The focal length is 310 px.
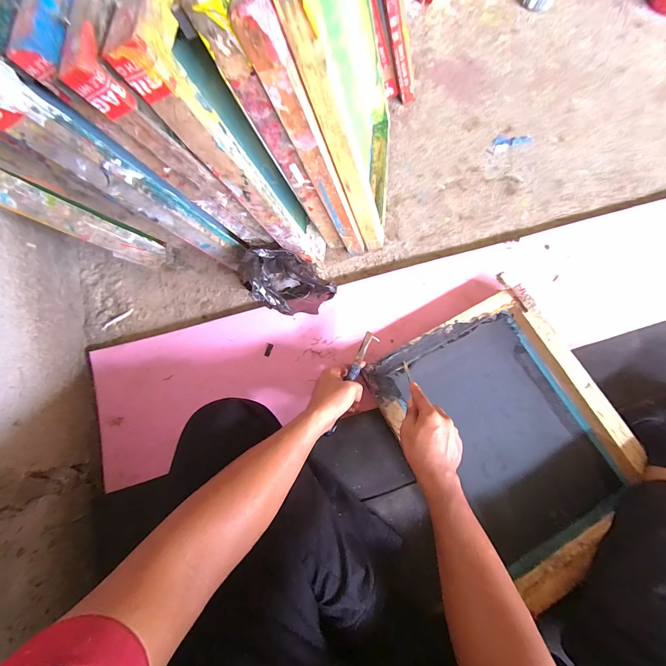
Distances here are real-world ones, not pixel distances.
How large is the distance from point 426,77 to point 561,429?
92.4cm

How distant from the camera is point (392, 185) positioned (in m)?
0.75

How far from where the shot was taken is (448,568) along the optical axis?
1.230ft

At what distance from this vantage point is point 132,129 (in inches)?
13.34

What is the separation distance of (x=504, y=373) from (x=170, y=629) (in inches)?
23.96

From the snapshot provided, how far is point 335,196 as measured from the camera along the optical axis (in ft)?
1.74

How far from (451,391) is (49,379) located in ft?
2.39

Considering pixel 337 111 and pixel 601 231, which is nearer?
pixel 337 111

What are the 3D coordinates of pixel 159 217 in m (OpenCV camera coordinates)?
(-0.262, -0.174, 0.462)

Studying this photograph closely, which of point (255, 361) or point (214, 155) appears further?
point (255, 361)

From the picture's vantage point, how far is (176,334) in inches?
24.57

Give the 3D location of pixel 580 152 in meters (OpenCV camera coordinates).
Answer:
(0.614, -0.448, 0.759)

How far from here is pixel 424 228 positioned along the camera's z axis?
71.7 centimetres

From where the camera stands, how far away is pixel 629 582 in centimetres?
43.5

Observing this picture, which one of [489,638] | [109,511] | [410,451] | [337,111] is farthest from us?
[109,511]

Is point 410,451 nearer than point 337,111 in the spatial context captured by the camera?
No

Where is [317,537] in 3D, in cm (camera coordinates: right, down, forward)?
(-2.3, 31.3, 46.7)

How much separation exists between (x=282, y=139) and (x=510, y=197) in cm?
59.0

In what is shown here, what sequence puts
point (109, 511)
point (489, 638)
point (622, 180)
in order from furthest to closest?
point (622, 180)
point (109, 511)
point (489, 638)

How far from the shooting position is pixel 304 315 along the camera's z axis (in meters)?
0.66

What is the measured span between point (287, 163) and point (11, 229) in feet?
1.60

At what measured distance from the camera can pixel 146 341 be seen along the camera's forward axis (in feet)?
2.00

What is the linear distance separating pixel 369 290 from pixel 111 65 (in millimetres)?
500
